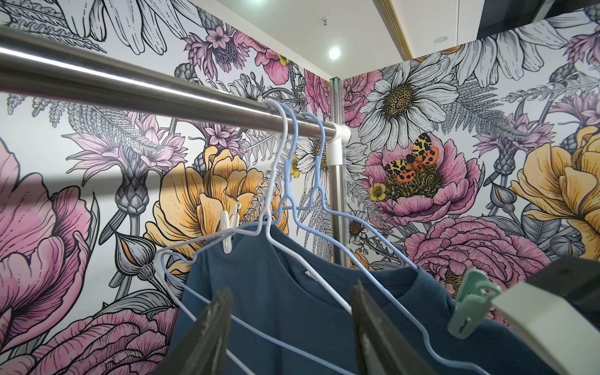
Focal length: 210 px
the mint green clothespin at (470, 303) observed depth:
15.3 centimetres
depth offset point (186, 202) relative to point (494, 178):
-19.4 centimetres
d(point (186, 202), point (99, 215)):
11.1 centimetres
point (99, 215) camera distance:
26.8 centimetres
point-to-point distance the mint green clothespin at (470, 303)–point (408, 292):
4.2 centimetres
